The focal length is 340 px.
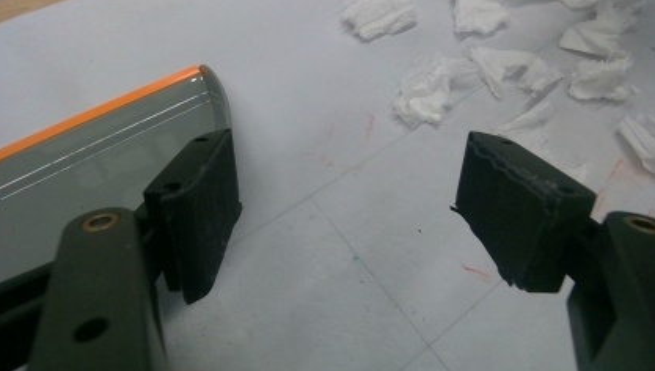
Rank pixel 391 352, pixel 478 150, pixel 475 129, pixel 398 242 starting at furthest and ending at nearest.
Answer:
pixel 475 129 → pixel 398 242 → pixel 391 352 → pixel 478 150

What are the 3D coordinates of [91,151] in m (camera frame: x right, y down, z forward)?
(-0.144, -0.021, 0.206)

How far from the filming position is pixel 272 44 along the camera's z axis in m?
0.25

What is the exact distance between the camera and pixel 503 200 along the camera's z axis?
0.288ft

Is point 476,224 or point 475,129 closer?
point 476,224

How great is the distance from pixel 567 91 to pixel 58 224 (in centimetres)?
30.9

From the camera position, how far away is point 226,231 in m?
0.10

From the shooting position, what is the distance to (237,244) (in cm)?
17.2

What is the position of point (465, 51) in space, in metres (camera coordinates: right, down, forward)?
(0.097, -0.095, 0.238)

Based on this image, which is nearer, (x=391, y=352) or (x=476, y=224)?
(x=476, y=224)

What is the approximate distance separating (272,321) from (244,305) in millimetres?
15

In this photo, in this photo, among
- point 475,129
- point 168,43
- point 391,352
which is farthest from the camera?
point 168,43

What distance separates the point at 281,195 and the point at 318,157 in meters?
0.03

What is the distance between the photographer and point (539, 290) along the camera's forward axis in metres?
0.08

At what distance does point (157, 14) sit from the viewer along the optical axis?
279mm

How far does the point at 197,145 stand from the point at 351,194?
104 mm

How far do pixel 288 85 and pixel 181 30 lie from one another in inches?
4.36

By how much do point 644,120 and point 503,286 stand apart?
14.1 cm

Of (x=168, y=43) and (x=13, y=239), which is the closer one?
(x=13, y=239)

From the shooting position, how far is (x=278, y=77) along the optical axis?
234 millimetres

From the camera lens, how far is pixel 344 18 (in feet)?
0.86

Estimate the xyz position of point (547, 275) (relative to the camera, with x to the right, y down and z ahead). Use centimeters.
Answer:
(5.2, 2.1, 8.0)

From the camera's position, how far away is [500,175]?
3.47 inches
